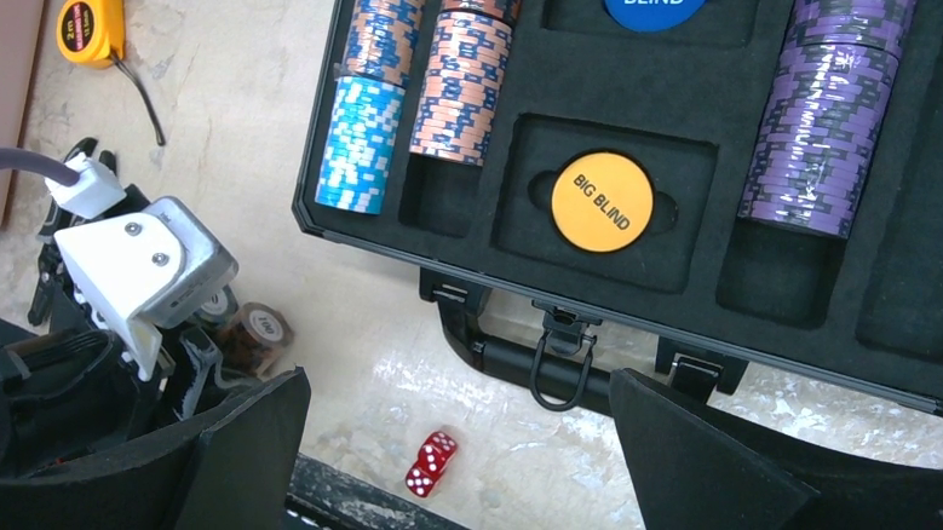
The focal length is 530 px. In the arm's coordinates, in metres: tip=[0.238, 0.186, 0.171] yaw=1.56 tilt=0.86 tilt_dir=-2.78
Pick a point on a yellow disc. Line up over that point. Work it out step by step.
Yellow disc: pixel (602, 200)
Going straight down, the gripper lands at: (550, 331)
Error right in the picture ≈ 0.022 m
Error up in the picture ≈ 0.063 m
Picture right, in the arm's axes = (cos(yaw), sin(yaw)) = (cos(1.56), sin(1.56)) = (0.011, 1.000)
Picture up, in the arm's axes = (-sin(yaw), cos(yaw)) = (-1.000, 0.011)
Move = error right * picture right + error up * picture up = 0.022 * (0.011, 1.000) + 0.063 * (-1.000, 0.011) = (-0.063, 0.023) m
Target = tip + move = (0.238, 0.186) + (-0.063, 0.023) = (0.175, 0.209) m
Distance to move = sqrt((-0.063)^2 + 0.023^2) = 0.067 m
Already lined up (within 0.02 m)? 0.067 >= 0.02, so no
